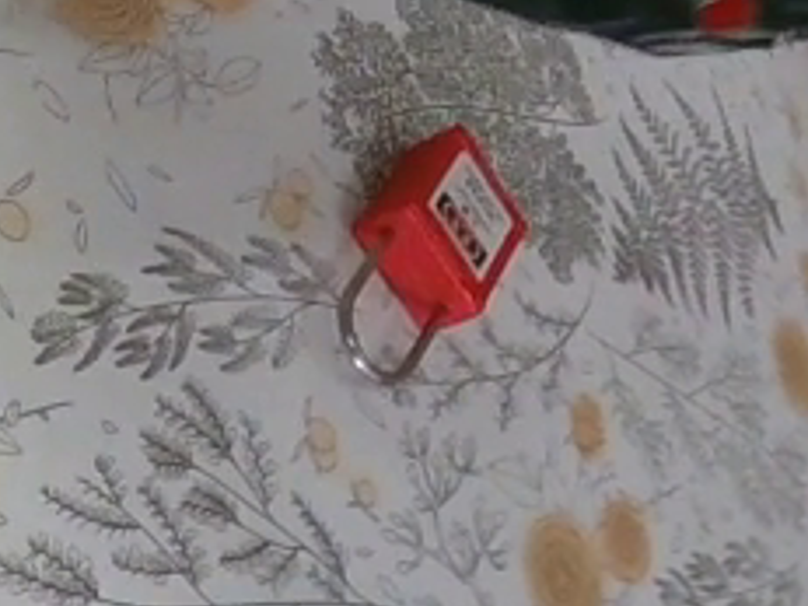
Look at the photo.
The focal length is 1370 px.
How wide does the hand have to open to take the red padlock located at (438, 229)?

0.04 metres

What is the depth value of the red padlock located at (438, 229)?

0.37 metres

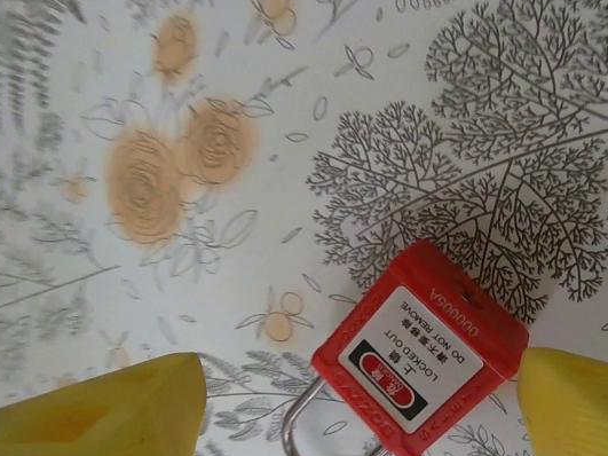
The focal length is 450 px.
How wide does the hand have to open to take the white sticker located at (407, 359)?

0.03 metres

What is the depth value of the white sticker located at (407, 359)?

0.11 metres

